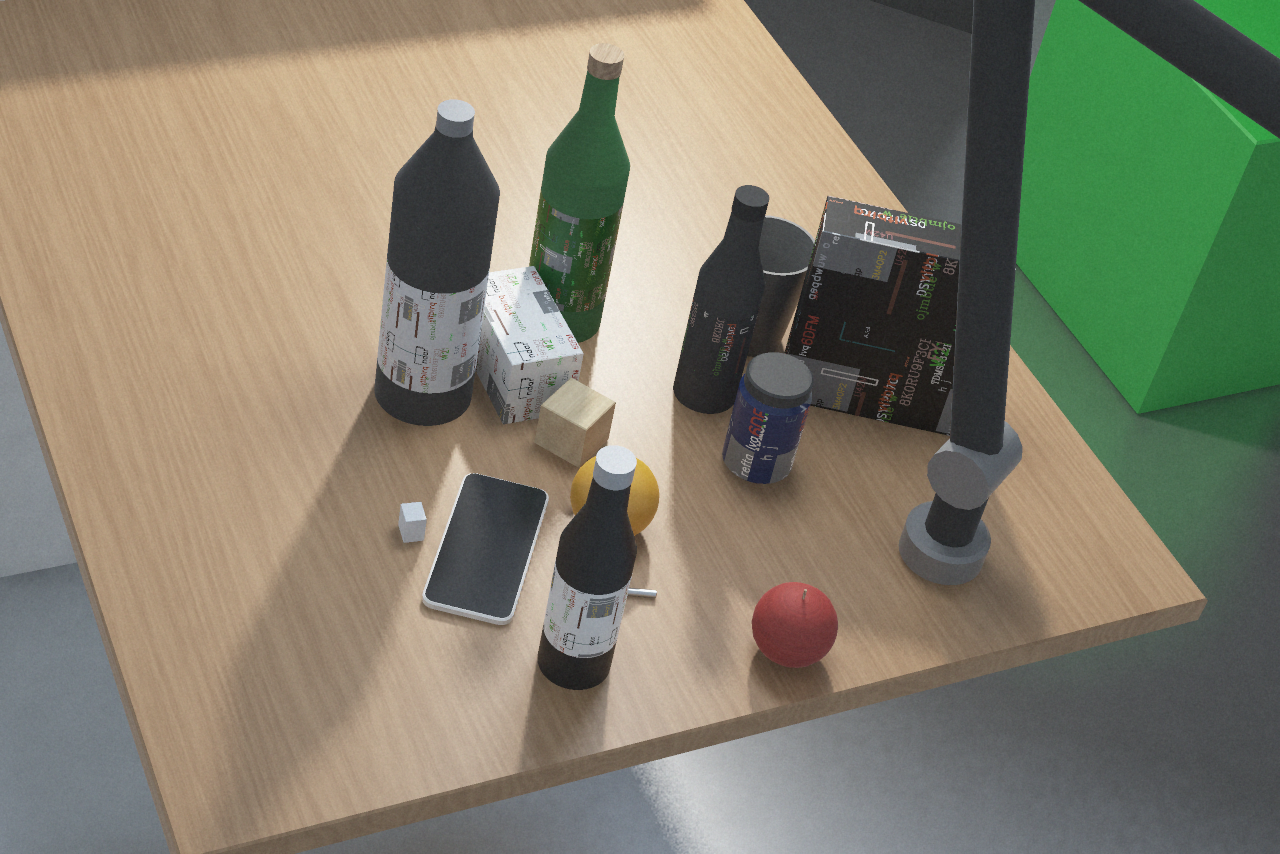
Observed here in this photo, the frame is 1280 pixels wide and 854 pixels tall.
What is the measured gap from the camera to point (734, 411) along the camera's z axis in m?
1.854

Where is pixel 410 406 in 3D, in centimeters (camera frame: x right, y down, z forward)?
(-20.2, -1.8, 185.5)

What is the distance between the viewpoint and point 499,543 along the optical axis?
69.73 inches

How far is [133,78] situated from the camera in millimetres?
2172

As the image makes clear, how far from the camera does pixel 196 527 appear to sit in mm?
1742

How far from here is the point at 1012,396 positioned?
6.648ft

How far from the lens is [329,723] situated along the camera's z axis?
1.619 metres

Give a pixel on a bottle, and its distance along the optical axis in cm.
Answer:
(583, 199), 186.2 cm

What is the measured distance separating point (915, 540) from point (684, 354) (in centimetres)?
27.5

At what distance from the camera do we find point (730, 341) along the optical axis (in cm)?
188.0

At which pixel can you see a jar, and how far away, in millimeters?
[768,418], 1822 millimeters

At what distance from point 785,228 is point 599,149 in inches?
9.15

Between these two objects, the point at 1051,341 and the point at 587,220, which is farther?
the point at 1051,341

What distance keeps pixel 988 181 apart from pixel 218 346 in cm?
72.4

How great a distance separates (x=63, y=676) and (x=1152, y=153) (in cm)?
181.2

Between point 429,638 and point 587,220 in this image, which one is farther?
point 587,220

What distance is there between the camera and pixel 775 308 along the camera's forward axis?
77.09 inches

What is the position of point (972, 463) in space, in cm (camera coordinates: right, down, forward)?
(27.4, 3.0, 173.4)

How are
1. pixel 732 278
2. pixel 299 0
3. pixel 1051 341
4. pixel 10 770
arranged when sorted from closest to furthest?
pixel 732 278
pixel 299 0
pixel 10 770
pixel 1051 341
